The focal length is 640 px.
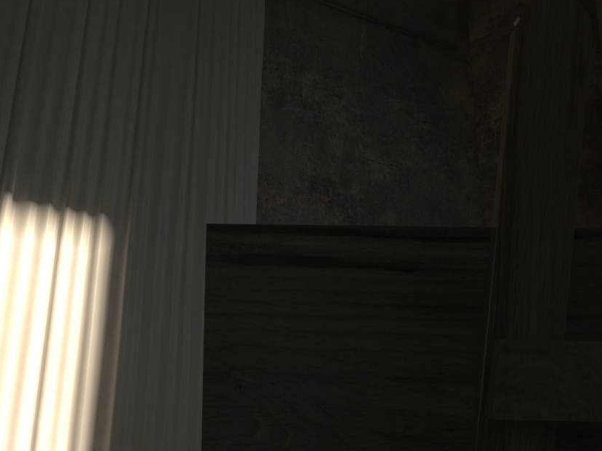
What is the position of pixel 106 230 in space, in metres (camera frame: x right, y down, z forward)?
(-2.24, 0.06, 7.34)

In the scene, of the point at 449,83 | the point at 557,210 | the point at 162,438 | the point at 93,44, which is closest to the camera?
the point at 557,210

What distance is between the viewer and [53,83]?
773 centimetres

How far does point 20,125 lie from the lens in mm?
7272

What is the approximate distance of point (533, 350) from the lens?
377 mm

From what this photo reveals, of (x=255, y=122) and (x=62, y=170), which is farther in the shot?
(x=255, y=122)

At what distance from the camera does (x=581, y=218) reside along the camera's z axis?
9.82m

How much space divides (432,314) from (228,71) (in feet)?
29.2

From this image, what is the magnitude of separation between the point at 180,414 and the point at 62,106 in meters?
3.84

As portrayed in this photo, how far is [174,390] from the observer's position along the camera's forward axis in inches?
275

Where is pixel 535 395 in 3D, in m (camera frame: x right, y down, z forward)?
(0.14, 0.10, 0.37)

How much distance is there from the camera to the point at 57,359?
6576 millimetres

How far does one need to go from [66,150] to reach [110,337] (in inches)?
89.7

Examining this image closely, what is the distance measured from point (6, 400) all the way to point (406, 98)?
7.39m

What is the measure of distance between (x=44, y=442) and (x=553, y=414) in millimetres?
6778

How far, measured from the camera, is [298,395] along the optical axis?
1.30 ft

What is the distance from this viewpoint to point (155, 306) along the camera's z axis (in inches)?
286

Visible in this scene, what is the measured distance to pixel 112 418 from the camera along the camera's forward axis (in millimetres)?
6520

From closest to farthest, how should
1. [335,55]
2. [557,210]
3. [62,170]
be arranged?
1. [557,210]
2. [62,170]
3. [335,55]

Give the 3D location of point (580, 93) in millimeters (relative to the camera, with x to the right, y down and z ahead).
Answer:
(171, -79, 414)

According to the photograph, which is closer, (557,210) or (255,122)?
(557,210)

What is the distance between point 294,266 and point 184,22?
907cm

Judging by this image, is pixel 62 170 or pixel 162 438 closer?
pixel 162 438
